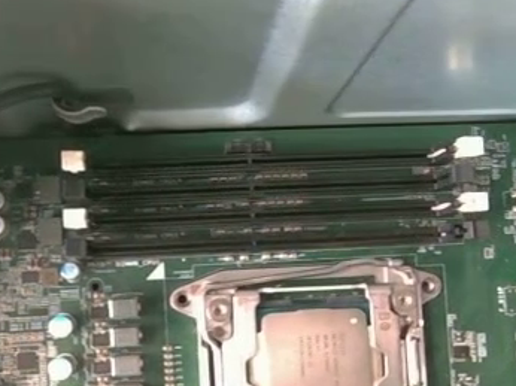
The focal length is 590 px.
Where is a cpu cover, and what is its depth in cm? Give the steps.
Position in the image: (409, 368)
Opposite edges: (200, 374), (425, 359)
Size in the image = sqrt((425 - 200)**2 + (374 - 359)**2) = 225 px
Actual size ~ 8.3 cm
Depth = focal length * actual size / size in the image = 590 * 8.3 / 225 = 21.8 cm
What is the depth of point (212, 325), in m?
0.22
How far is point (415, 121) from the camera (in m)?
0.23
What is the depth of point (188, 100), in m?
0.21
